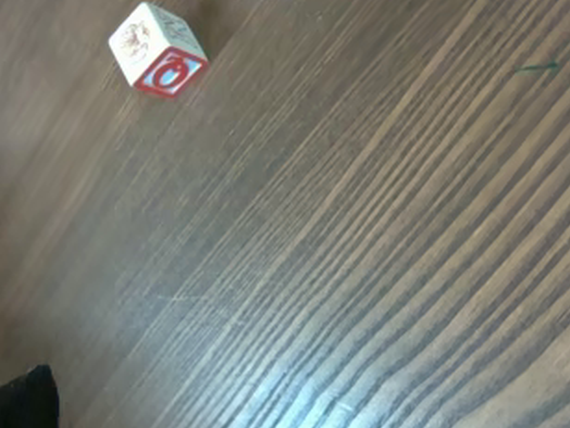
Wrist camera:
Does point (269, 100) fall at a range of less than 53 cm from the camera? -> Yes
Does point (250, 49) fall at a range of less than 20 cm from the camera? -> No
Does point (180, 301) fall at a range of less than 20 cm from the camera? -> No
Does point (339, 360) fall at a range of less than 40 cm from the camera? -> Yes
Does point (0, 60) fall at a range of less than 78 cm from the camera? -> Yes
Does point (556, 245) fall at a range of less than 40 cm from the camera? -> Yes
